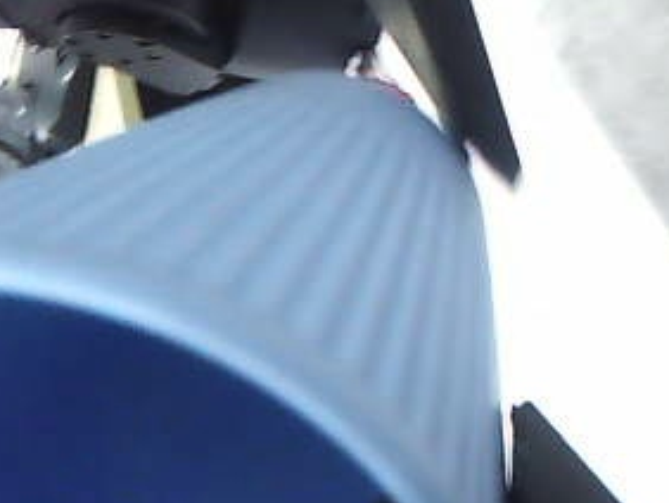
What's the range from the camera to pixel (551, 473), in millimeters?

105mm

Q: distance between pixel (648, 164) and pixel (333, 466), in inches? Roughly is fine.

6in

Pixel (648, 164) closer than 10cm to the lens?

no

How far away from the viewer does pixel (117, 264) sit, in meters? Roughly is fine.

0.08m

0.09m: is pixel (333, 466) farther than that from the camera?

yes

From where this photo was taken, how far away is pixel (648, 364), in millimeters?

277mm

